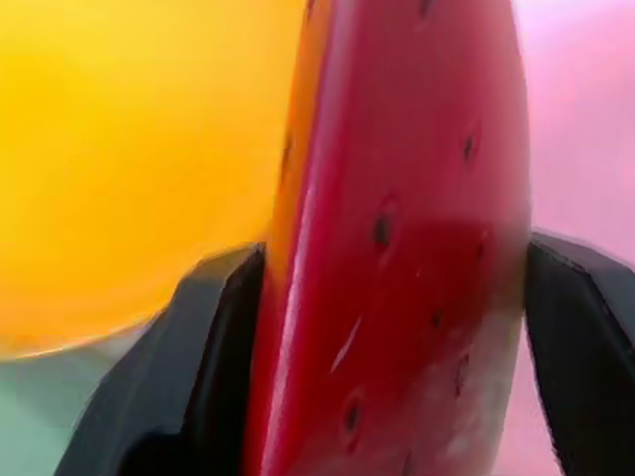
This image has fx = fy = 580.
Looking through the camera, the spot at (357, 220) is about 63 millimeters away.
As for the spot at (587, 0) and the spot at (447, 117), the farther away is the spot at (587, 0).
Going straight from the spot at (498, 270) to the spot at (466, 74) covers 32 millimeters.
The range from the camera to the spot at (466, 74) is 77 millimeters.
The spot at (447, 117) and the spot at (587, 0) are 142 millimeters apart.
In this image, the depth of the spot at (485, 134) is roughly 86 millimeters.
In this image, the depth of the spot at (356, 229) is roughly 63 millimeters.
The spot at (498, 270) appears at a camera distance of 91 millimeters.
